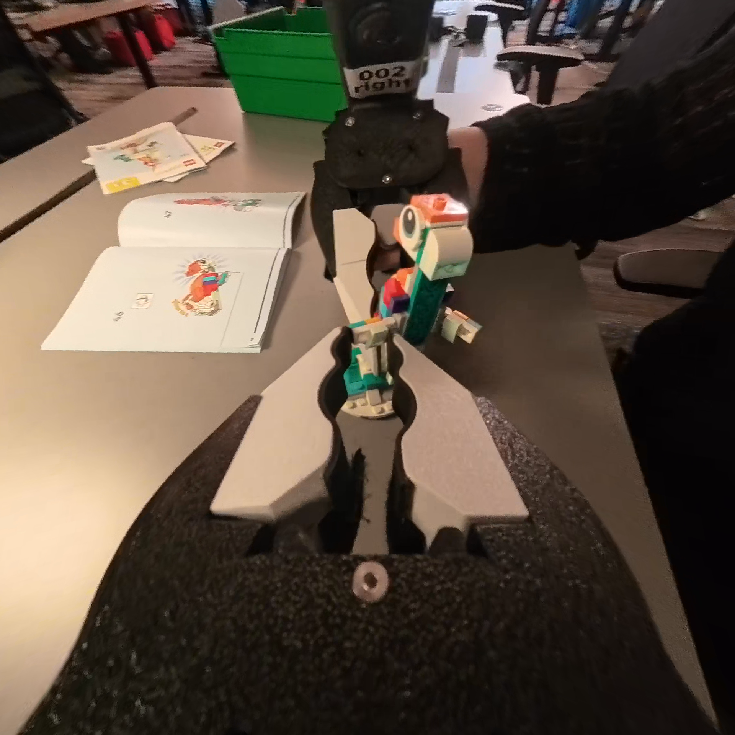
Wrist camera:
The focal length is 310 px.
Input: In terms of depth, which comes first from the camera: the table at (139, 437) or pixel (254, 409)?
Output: pixel (254, 409)
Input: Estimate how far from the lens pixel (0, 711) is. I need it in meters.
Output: 0.126
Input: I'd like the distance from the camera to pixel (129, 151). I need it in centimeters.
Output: 44.6
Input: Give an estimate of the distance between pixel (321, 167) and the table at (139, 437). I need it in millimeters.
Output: 202
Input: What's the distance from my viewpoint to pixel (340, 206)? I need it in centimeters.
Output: 18.5
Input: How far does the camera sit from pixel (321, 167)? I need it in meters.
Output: 0.187
